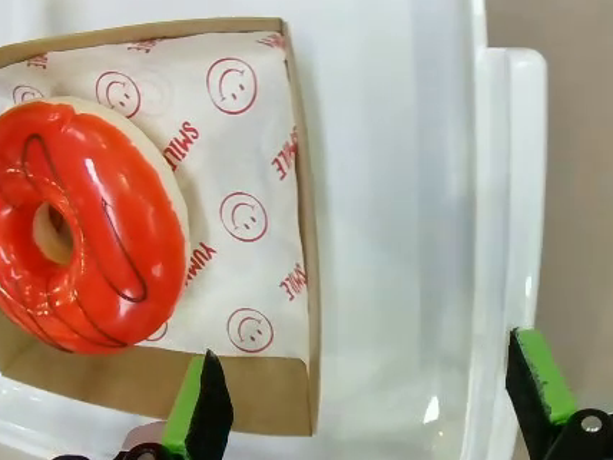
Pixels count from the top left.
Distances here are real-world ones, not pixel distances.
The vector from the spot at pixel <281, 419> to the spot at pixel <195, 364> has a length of 56 mm.
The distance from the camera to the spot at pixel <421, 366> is 184 mm.
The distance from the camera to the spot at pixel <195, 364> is 134 mm.
